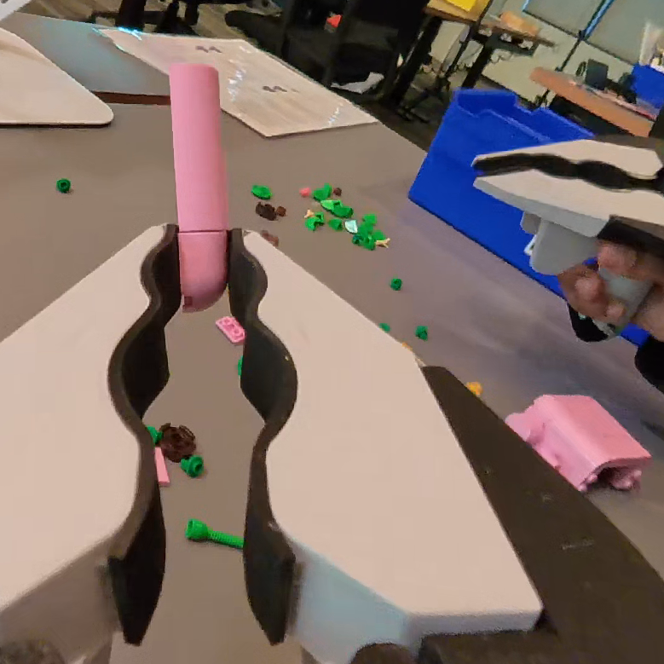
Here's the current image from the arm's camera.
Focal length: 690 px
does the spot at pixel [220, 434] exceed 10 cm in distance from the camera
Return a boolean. True
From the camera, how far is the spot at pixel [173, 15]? It's 296.1 cm away.
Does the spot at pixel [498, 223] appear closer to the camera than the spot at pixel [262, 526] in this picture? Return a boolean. False
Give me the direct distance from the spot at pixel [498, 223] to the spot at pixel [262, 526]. Roughly 58.2 cm.
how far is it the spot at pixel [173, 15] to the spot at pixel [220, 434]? Estimated: 314.1 cm.
